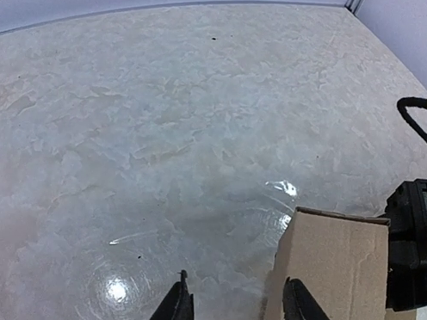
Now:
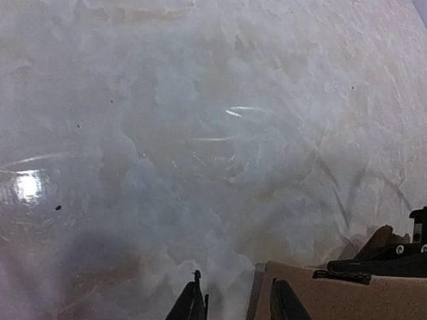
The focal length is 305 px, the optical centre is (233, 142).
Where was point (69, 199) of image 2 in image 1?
[144, 252]
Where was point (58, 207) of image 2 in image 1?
[139, 257]
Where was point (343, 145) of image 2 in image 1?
[311, 199]
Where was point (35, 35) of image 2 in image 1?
[113, 178]
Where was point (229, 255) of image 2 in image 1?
[231, 273]
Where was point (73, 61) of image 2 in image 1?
[135, 188]
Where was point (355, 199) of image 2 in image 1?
hidden
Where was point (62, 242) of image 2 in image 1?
[142, 272]
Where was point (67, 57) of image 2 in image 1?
[131, 187]
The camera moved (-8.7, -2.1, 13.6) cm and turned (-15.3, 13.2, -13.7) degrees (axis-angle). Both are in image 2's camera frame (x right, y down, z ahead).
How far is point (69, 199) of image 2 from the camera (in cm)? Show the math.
Match in image 1: (144, 252)
Lens distortion: too large to triangulate
Depth by eye ≈ 12.3 cm
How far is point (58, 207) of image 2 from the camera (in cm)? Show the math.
Match in image 1: (139, 257)
Lens distortion: too large to triangulate
Depth by eye ≈ 12.0 cm
